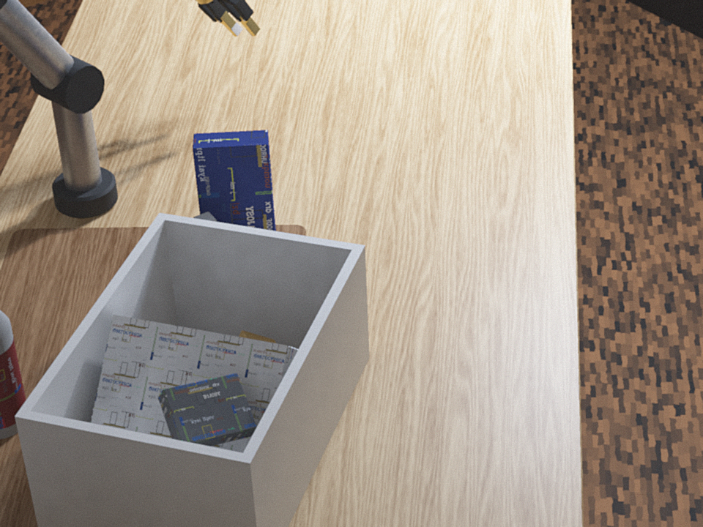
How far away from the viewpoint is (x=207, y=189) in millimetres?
2140

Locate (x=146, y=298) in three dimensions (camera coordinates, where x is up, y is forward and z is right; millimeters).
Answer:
(-41, 1980, -244)

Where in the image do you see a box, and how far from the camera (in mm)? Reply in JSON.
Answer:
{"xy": [235, 177], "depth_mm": 2131}

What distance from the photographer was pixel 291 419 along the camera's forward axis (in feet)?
5.798

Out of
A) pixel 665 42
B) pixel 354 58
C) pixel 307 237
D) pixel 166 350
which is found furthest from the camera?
pixel 665 42

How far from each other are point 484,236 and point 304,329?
33.3 centimetres

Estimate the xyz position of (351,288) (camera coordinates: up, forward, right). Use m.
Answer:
(-0.029, 1.915, 0.000)

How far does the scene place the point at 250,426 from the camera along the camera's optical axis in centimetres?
176.8

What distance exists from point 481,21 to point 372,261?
0.674 meters

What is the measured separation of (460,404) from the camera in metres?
1.968

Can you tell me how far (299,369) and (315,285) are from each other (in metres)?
0.234

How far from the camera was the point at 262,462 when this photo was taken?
1.692 m

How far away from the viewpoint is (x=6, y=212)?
2.326 metres

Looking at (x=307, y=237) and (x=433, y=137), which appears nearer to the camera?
(x=307, y=237)

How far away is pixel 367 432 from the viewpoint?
1.934 m

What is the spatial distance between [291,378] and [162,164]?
2.420 ft

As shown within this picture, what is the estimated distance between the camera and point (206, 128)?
2484mm

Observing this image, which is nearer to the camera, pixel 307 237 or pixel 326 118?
pixel 307 237
